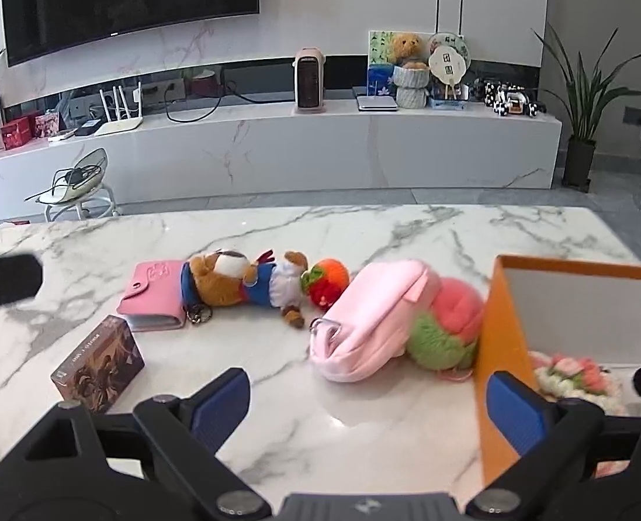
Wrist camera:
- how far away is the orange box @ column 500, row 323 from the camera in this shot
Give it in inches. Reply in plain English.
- I'd say 11.2 inches.
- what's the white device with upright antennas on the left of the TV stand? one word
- Router
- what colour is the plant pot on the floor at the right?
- The plant pot is black.
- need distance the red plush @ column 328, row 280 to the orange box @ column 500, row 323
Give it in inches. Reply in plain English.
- Roughly 7.8 inches.
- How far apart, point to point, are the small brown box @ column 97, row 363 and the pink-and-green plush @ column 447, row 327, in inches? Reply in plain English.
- About 11.7 inches, straight-line.
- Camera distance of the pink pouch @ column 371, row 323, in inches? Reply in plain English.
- Its depth is about 13.6 inches.
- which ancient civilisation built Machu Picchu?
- The Inca
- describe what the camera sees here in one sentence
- A robot gripper faces a marble-patterned table with soft toys, pink pouches, a small dark box and an open orange box, with a TV stand and a potted plant behind.
